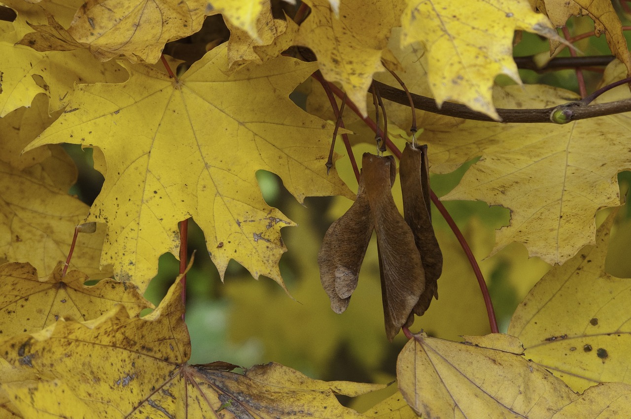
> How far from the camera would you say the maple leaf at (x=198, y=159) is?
20.8 cm.
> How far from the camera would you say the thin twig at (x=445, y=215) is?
22.9 cm.
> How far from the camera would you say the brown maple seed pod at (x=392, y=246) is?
19.5 cm.
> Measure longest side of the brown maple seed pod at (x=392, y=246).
4.4 cm.
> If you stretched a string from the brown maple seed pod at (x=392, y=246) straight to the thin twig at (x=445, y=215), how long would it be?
4.0 cm.
